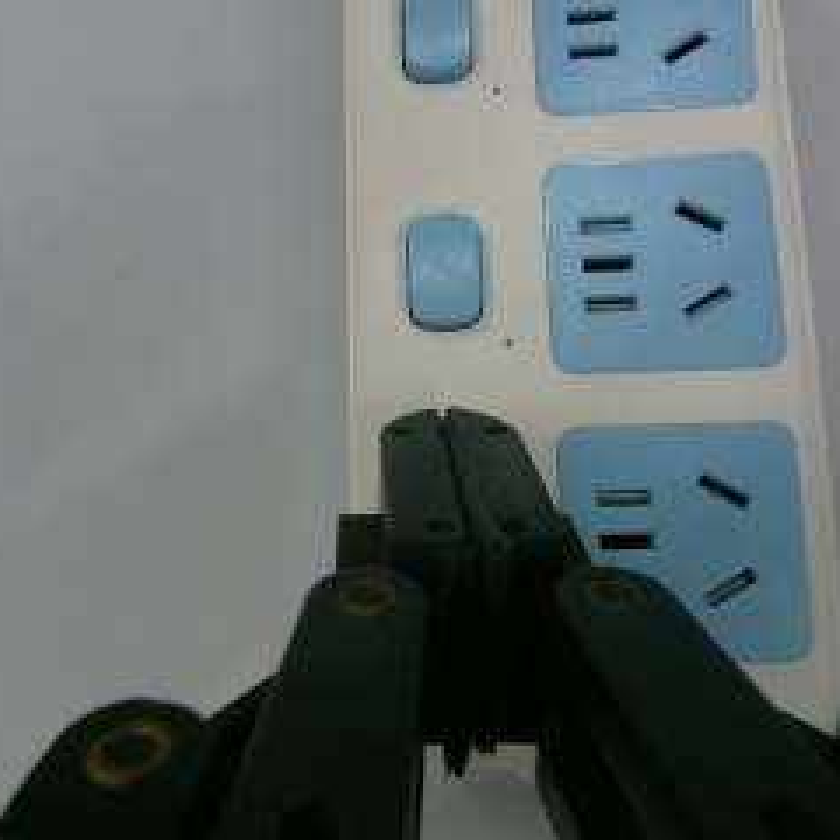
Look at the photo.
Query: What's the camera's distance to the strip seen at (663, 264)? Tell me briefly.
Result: Estimated at 11.8cm.
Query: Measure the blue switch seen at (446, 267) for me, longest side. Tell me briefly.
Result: close to 1.9cm
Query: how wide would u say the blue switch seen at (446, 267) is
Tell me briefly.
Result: Approximately 1.2cm.
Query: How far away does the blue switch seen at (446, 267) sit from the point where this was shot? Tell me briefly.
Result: Estimated at 12.0cm.
